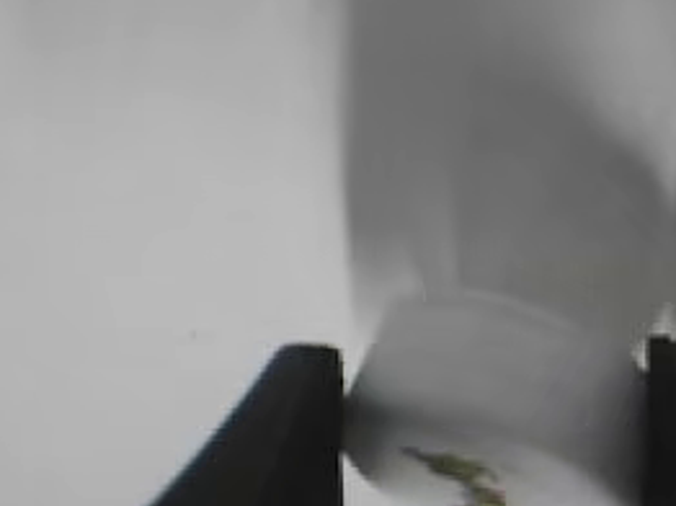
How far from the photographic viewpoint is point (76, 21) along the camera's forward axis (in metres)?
0.124

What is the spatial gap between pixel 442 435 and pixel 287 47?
0.126 ft

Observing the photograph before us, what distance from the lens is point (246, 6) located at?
117 millimetres

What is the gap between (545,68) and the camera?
4.38 inches

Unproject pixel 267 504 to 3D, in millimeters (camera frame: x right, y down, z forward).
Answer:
(-5, 17, 91)

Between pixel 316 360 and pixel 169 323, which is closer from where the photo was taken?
pixel 316 360

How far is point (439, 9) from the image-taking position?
11.1 cm

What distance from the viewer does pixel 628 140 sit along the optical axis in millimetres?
113

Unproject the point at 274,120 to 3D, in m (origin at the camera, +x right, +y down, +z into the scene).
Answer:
(-0.006, -0.013, 0.124)

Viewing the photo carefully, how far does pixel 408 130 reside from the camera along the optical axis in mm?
120

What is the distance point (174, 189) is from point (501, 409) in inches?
1.74

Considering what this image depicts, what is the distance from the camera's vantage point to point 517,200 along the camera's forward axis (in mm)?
120

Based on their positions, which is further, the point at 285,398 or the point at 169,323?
the point at 169,323

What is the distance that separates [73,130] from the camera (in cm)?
13.2

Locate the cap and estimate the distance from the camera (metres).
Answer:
(494, 427), 0.107 metres

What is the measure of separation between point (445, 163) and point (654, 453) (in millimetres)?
33

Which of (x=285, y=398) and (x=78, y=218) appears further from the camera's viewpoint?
(x=78, y=218)
